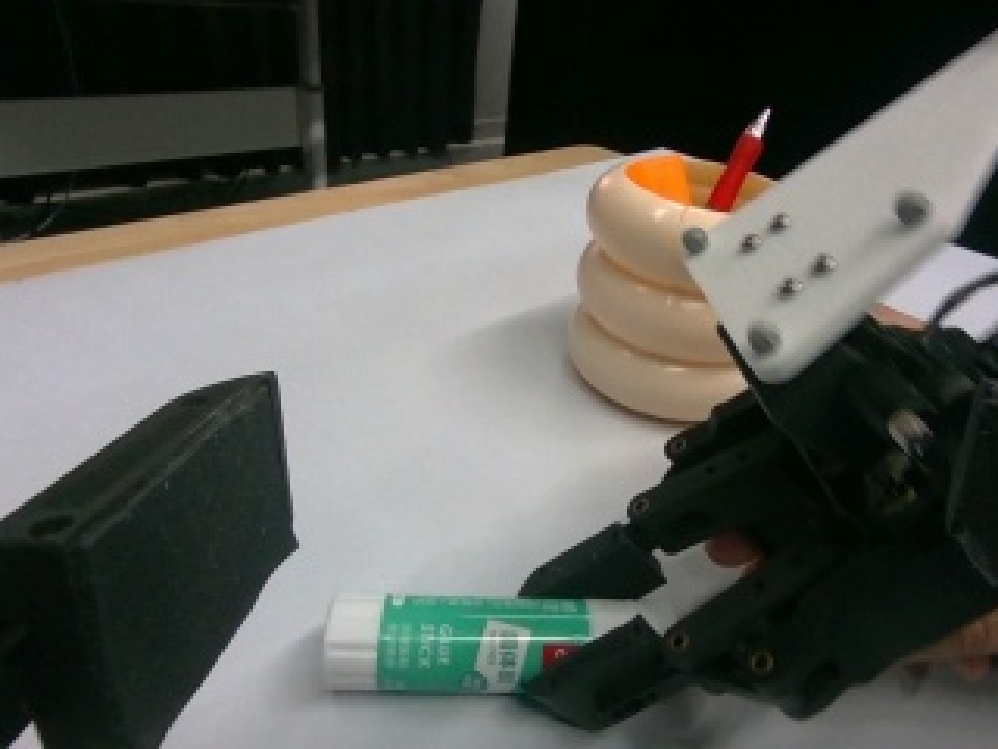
> Right or left: which direction should I push the cream holder at pixel (650, 354) to widen its gap from the photo's centre line?
Right
> Which way should the wrist camera pan, right or left, to push the cream holder at pixel (650, 354) out of the image soonest?
Left
